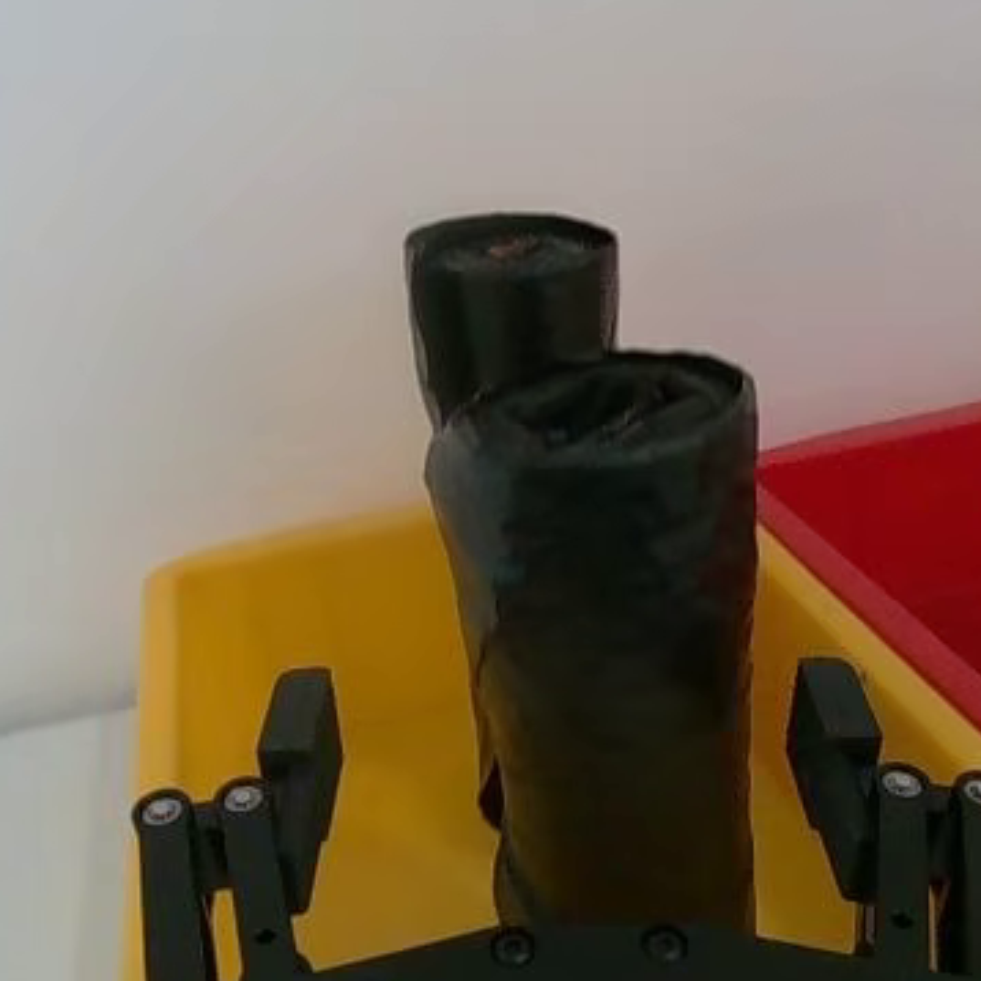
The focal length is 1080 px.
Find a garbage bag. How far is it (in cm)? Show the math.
Location: (604, 612)
Edges: (467, 641), (746, 641)
Apparent size = 746 − 467 = 279 px
Real size ≈ 4.4 cm
Depth = focal length × real size / apparent size = 1080 × 4.4 / 279 = 17.0 cm
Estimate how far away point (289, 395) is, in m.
0.346
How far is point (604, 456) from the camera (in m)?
0.147
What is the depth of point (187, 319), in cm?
32.7
